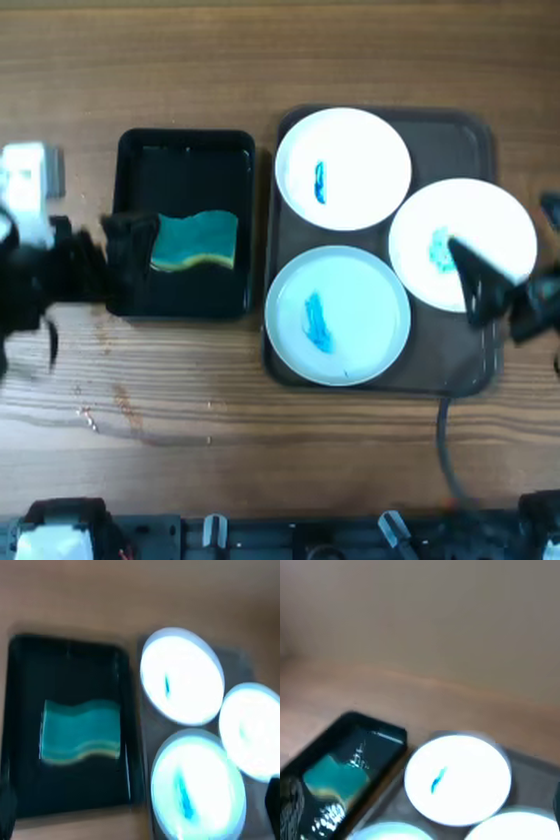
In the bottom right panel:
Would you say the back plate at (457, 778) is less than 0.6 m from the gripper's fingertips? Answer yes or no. yes
